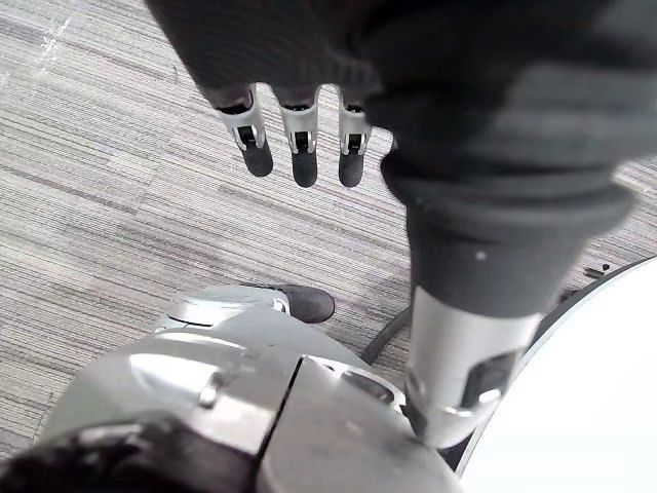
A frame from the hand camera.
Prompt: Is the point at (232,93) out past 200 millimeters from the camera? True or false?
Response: False.

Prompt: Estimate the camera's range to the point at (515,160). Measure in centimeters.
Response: That's 4.7 centimeters.

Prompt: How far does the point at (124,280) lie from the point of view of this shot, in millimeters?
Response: 564 millimeters.

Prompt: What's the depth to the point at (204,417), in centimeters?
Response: The point at (204,417) sits about 8.3 centimeters away.

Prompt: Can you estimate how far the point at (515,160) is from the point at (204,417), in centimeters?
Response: Around 9.2 centimeters, point to point.

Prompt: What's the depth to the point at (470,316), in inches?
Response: The depth is 2.5 inches.

